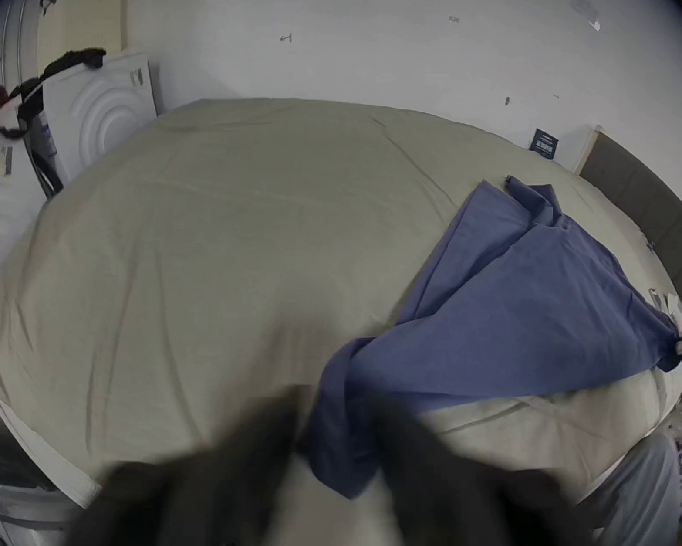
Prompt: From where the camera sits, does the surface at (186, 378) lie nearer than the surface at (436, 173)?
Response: yes

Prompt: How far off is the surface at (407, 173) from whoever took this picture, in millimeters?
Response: 367

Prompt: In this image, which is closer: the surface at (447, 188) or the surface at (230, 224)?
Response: surface at (230, 224)

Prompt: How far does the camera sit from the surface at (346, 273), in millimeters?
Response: 217

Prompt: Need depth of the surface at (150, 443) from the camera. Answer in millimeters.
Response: 105

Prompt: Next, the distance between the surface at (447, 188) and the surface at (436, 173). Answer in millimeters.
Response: 52

